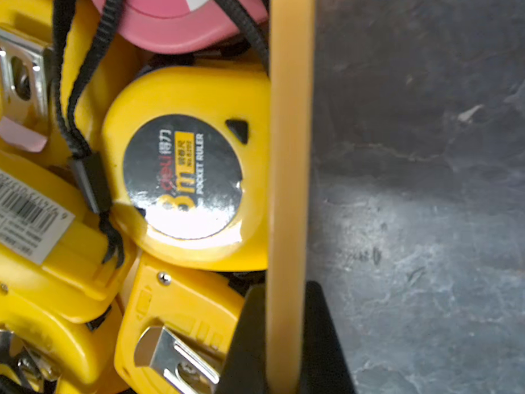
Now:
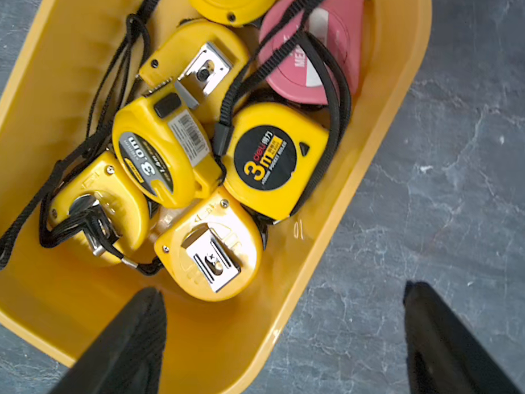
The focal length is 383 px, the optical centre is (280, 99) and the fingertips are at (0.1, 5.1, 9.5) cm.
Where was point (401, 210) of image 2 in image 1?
[452, 207]
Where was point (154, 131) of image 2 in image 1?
out of view
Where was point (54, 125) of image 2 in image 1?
out of view
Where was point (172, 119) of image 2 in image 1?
out of view
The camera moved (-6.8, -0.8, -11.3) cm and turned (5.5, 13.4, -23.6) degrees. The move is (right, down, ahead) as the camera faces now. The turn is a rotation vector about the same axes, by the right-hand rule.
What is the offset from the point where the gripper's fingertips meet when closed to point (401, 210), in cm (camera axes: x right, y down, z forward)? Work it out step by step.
Same point in image 1: (452, 207)
Lens distortion: small
Without the rotation = (452, 207) rotated by (-5.5, -13.4, 23.6) degrees = (298, 281)
Parallax in x = 298 - 401 = -103 px
Pixels from centre = 298 - 280 = 18 px
Depth = (focal length * move right - pixels from centre * move ahead) / parallax = (383 * (-6.8) - 18 * (-11.3)) / (-103) = (-2604.4 - (-203.4)) / (-103) = -2401 / (-103) = 23.3 cm
Right of the camera: about 7.3 cm
Down from the camera: about 6.3 cm
From the fingertips = (right, down, depth) - fingertips = (7.3, 6.3, 23.3) - (0.1, 5.1, 9.5) = (7.2, 1.2, 13.8) cm
Between the fingers? no
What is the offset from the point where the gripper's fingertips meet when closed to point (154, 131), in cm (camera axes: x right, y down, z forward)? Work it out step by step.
Same point in image 1: out of view, so can't triangulate
Depth by eye: about 18.9 cm
Right of the camera = (x - centre x) * depth / focal length = (154 - 280) * 18.9 / 383 = -6.2 cm
Down from the camera = (y - centre y) * depth / focal length = (131 - 99) * 18.9 / 383 = 1.6 cm
From the fingertips = (right, down, depth) - fingertips = (-6.2, 1.6, 18.9) - (0.1, 5.1, 9.5) = (-6.3, -3.5, 9.4) cm
Between the fingers? no
